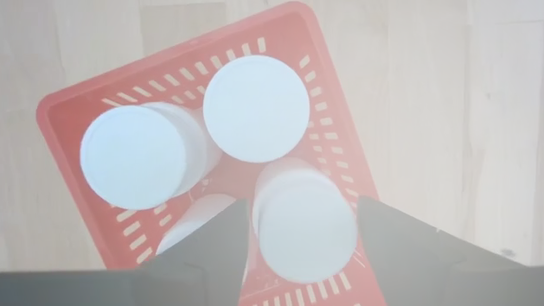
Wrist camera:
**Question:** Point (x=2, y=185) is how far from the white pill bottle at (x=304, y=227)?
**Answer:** 0.205m

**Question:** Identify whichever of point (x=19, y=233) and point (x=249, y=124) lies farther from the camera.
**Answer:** point (x=19, y=233)

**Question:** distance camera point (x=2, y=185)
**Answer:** 0.181m

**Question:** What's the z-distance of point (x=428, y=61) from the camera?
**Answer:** 0.177m

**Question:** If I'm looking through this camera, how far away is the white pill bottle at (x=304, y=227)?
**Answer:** 0.095m

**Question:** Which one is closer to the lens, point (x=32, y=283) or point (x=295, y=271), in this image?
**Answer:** point (x=32, y=283)

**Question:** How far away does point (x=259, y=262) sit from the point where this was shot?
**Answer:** 0.180m

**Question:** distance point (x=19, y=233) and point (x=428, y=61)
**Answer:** 0.289m

